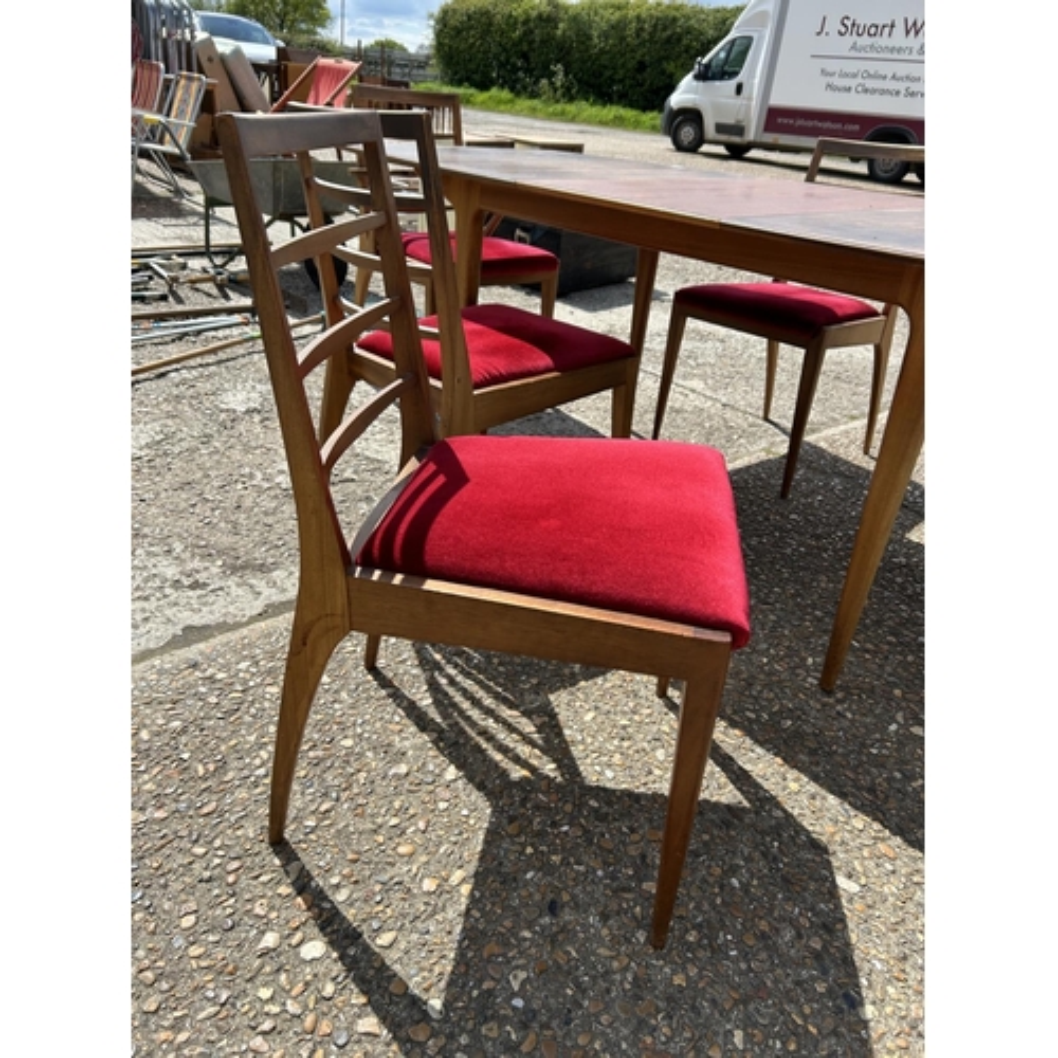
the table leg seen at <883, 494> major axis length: 0.64 m
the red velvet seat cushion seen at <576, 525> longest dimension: 0.44 m
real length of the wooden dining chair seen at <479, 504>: 1.00 m
